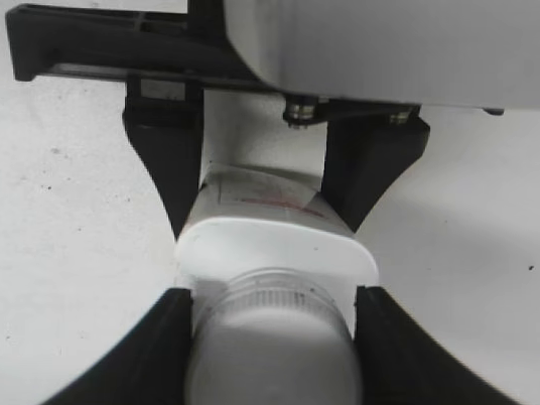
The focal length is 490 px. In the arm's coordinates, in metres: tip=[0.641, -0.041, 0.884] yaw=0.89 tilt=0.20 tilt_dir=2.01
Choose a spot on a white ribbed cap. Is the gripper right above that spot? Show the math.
White ribbed cap: pixel (272, 387)
Where the gripper would land: (275, 327)
Offset right in the picture ≈ -0.003 m
Offset up in the picture ≈ -0.005 m
Picture right, in the arm's axes = (cos(yaw), sin(yaw)) = (cos(0.89), sin(0.89)) = (0.629, 0.777)
Picture up, in the arm's axes = (-sin(yaw), cos(yaw)) = (-0.777, 0.629)
Move = offset right · picture right + offset up · picture up = -0.003 · (0.629, 0.777) + (-0.005) · (-0.777, 0.629) = (0.002, -0.005) m
Goal = tip + move = (0.641, -0.041) + (0.002, -0.005) = (0.643, -0.046) m
Distance to move = √(0.002² + (-0.005)²) = 0.005 m
Lined up (within 0.02 m)? 0.005 < 0.02, so yes
